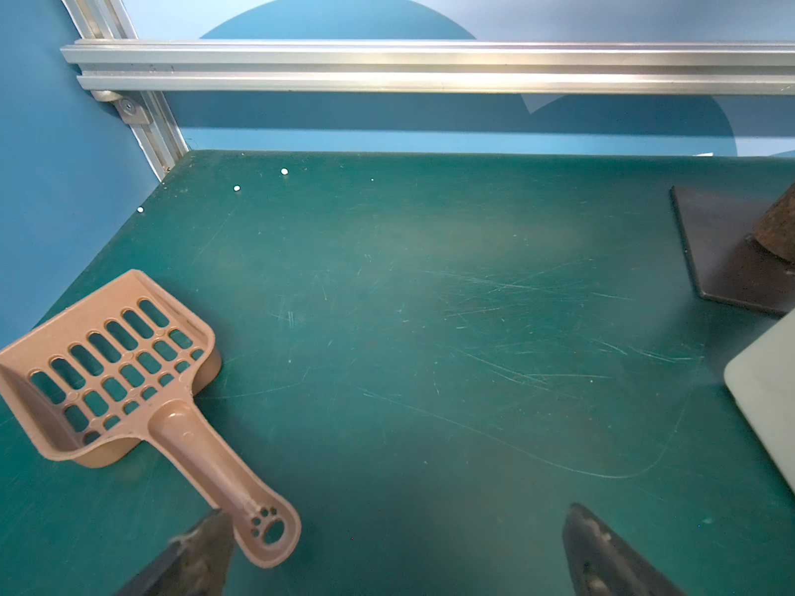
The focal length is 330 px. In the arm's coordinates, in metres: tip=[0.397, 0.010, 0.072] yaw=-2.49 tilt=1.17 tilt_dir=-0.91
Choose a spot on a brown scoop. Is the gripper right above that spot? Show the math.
Brown scoop: pixel (105, 370)
Where the gripper would land: (397, 549)
Gap right in the image ≈ -0.172 m
Gap up in the image ≈ 0.082 m
Image right, in the arm's axes = (cos(yaw), sin(yaw)) = (cos(-2.49), sin(-2.49)) = (-0.795, -0.606)
Image up, in the arm's axes = (-sin(yaw), cos(yaw)) = (0.606, -0.795)
Move = gap right · image right + gap up · image up = -0.172 · (-0.795, -0.606) + 0.082 · (0.606, -0.795) = (0.186, 0.039) m
Target = tip + move = (0.397, 0.010) + (0.186, 0.039) = (0.583, 0.049) m
Distance to move = √(0.186² + 0.039²) = 0.190 m
Lined up (within 0.02 m)? 0.190 ≥ 0.02, so no
